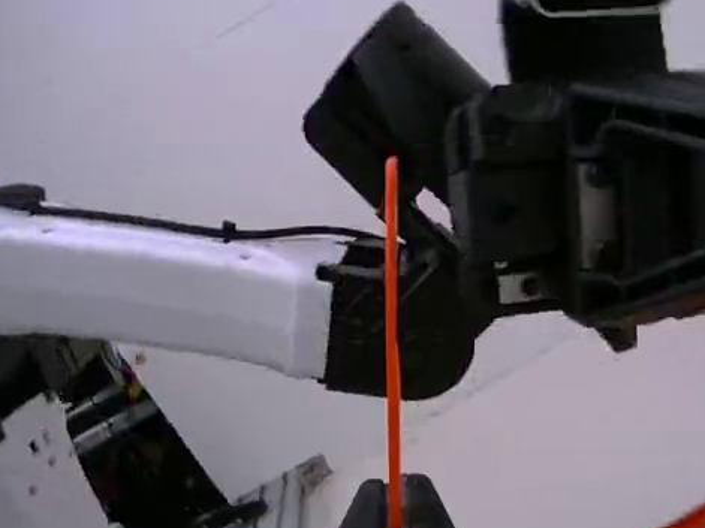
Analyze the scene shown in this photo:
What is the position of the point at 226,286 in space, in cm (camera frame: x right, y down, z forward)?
(-5.5, 1.0, 26.5)

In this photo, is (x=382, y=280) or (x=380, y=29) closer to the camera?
(x=380, y=29)

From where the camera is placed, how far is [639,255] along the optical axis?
14.3 cm

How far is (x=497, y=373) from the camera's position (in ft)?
2.804

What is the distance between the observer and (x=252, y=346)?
26.9cm

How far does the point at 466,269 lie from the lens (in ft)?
0.571

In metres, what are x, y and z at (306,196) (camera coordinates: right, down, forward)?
(-0.061, -0.090, 0.808)

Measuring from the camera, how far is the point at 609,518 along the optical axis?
1.654ft

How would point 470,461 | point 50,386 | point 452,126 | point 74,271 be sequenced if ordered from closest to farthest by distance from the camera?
1. point 452,126
2. point 74,271
3. point 50,386
4. point 470,461

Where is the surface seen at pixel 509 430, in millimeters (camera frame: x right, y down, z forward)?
(199, 210, 719)

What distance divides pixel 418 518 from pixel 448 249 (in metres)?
0.184

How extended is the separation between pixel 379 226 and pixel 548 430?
0.347 m

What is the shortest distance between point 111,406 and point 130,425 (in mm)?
76

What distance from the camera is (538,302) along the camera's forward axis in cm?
17.5

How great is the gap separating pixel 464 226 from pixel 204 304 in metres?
0.143

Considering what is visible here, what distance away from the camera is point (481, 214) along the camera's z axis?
166 millimetres

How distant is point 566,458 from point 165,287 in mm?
506

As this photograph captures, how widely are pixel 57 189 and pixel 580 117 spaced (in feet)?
2.569

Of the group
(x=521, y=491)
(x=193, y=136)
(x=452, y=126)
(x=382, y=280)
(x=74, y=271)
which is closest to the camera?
(x=452, y=126)

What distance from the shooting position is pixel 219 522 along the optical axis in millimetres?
793

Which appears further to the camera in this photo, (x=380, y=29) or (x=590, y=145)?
(x=380, y=29)

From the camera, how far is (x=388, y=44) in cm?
23.2

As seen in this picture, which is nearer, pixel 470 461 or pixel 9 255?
pixel 9 255
